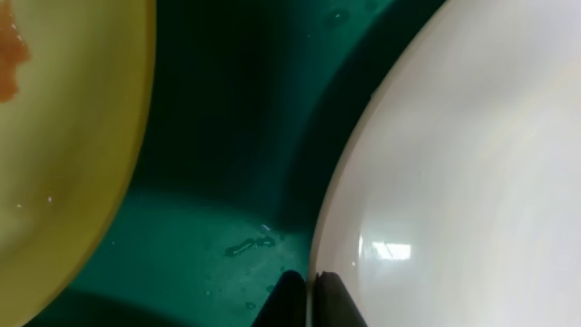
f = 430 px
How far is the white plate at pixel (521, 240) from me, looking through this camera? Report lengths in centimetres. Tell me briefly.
About 10.7 centimetres from the camera.
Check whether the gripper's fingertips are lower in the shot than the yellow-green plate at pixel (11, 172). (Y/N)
Y.
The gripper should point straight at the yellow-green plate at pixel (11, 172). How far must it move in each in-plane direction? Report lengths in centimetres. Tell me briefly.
About 6.5 centimetres to the left and 2.6 centimetres up.
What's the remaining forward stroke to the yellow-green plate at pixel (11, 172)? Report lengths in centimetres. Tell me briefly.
Estimated 0.9 centimetres.
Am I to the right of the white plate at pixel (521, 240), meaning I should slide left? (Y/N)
N
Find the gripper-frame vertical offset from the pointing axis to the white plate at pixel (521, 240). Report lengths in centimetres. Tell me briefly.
Just 0.3 centimetres up.
